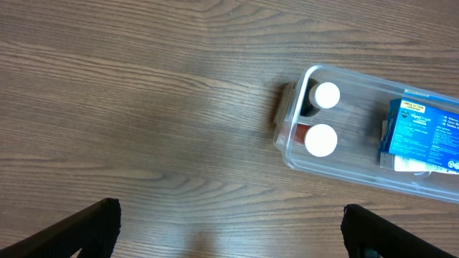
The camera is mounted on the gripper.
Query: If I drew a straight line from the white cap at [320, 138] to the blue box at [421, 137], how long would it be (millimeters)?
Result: About 200 millimeters, straight-line.
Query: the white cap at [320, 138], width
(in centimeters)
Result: 3.4 centimeters, roughly.
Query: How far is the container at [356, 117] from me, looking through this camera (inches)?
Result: Estimated at 15.4 inches.
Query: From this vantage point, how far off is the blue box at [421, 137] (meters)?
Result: It's roughly 0.330 meters from the lens.
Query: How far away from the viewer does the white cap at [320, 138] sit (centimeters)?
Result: Looks like 24.3 centimeters.
